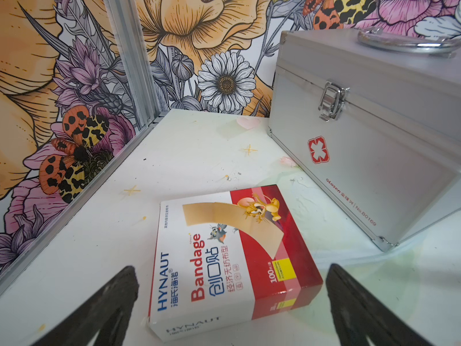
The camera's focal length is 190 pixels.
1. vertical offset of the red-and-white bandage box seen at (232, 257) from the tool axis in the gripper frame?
Down: 4.8 centimetres.
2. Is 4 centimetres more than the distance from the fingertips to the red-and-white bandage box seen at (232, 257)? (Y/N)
N.
